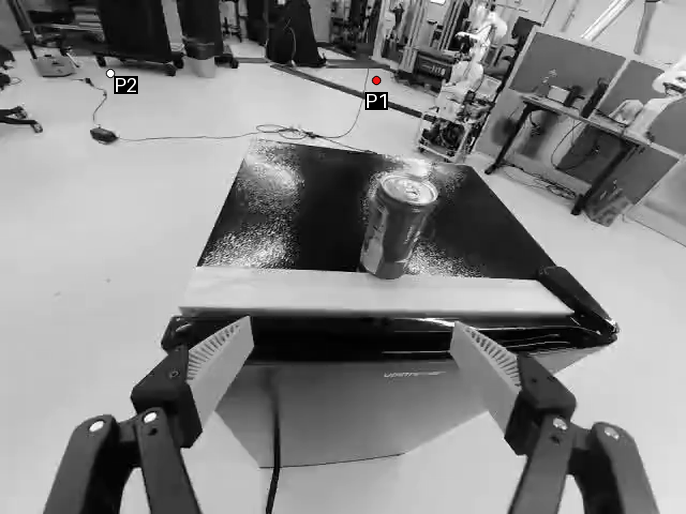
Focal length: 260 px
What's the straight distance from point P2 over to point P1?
They're about 414 cm apart.

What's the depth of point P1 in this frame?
About 497 cm.

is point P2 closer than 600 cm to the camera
Yes

